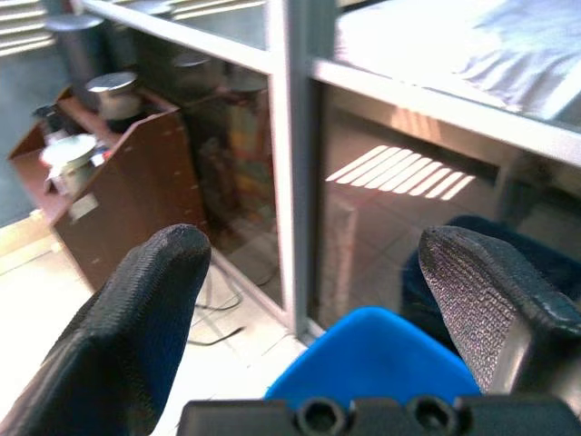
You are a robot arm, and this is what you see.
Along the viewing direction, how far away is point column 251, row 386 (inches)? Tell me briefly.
The camera is 35.8 in from point column 251, row 386.
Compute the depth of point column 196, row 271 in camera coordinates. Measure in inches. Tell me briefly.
It's 3.6 in away.
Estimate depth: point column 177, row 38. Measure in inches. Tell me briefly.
Its depth is about 28.6 in.
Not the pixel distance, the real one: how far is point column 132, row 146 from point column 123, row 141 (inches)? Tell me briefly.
Best guess: 0.8 in.
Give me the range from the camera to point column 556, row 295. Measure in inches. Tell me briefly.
Close to 2.5 in.
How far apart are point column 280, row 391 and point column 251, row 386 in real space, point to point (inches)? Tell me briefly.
Around 17.3 in, point to point.
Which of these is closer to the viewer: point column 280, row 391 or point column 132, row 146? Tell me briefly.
It looks like point column 280, row 391 is nearer.
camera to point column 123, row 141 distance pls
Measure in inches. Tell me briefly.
Point column 123, row 141 sits about 32.6 in away.
